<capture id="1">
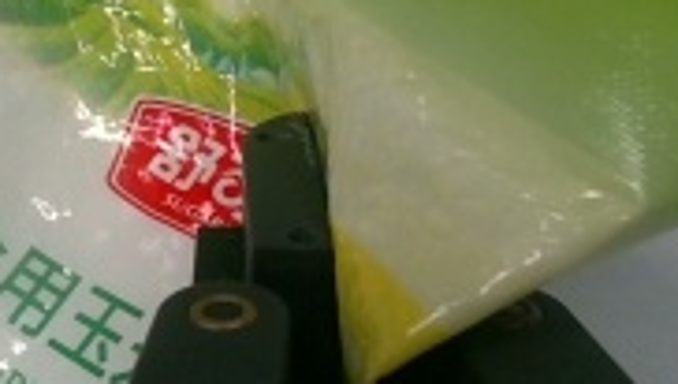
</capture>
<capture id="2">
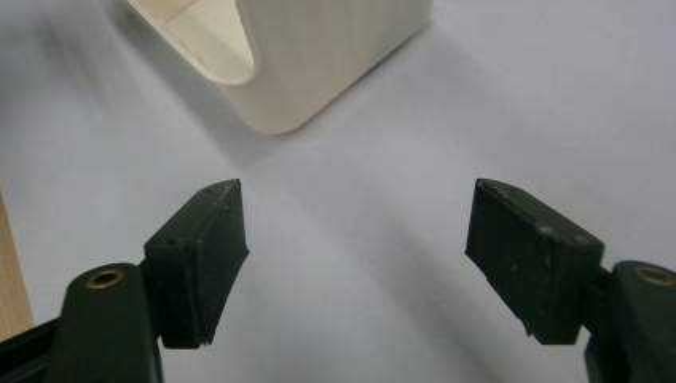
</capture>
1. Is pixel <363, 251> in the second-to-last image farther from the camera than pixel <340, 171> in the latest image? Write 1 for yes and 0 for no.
0
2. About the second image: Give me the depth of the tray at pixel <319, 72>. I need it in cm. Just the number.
16.0
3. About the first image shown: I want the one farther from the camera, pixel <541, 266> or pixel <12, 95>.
pixel <12, 95>
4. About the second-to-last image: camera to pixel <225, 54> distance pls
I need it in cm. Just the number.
14.2
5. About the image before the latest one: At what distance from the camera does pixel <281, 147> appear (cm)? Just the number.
10.1
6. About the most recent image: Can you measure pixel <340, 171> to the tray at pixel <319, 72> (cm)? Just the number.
4.7
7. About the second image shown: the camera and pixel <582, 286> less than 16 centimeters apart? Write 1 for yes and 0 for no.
1
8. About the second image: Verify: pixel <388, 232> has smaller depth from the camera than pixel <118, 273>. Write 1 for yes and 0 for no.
0
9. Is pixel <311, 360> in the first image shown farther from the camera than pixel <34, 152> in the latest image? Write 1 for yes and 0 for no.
0
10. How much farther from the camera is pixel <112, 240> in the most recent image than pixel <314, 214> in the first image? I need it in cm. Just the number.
9.3
